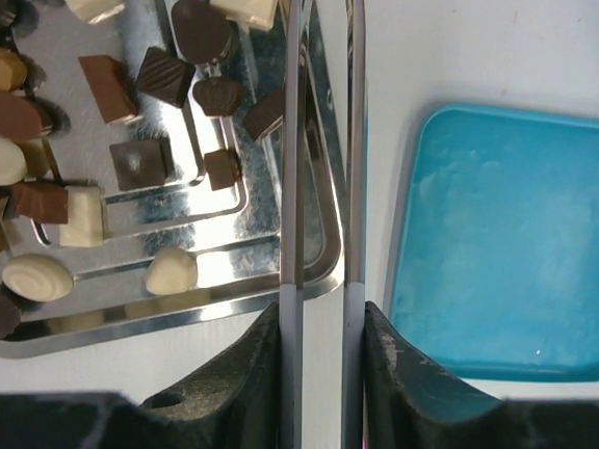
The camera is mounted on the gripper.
The way the chocolate seen at (166, 73) must go, vertically in the frame, to land at the metal tray seen at (222, 223) is down.
In order to be centred horizontally, the chocolate seen at (166, 73) would have to be shifted to the right.
The sideways direction that takes the gripper away from the metal tray seen at (222, 223) is right.
